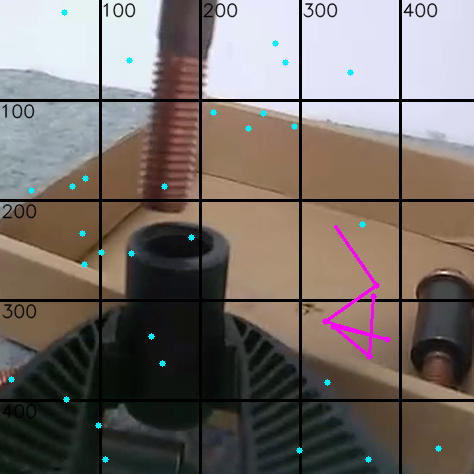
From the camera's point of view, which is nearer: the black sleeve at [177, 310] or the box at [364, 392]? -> the black sleeve
